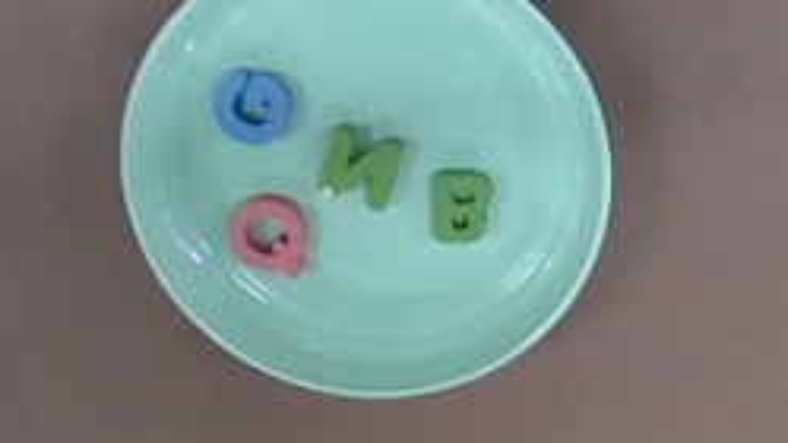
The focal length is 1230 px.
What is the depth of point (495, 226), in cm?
52.4
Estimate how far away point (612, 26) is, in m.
0.502
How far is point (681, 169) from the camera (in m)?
0.518
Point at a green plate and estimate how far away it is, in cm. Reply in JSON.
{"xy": [441, 270], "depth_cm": 52.9}
